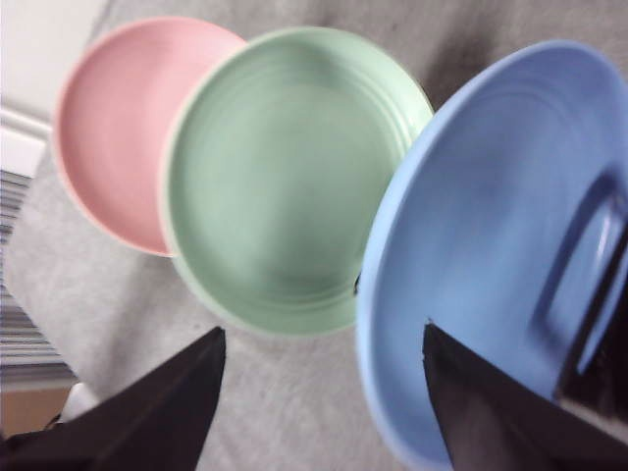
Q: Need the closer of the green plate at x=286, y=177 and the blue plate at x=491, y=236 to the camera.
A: Of the blue plate at x=491, y=236 and the green plate at x=286, y=177, the one nearer the lens is the blue plate.
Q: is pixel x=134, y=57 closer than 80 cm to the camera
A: Yes.
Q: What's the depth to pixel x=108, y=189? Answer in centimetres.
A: Along the camera's viewing axis, pixel x=108, y=189 is 37.1 cm out.
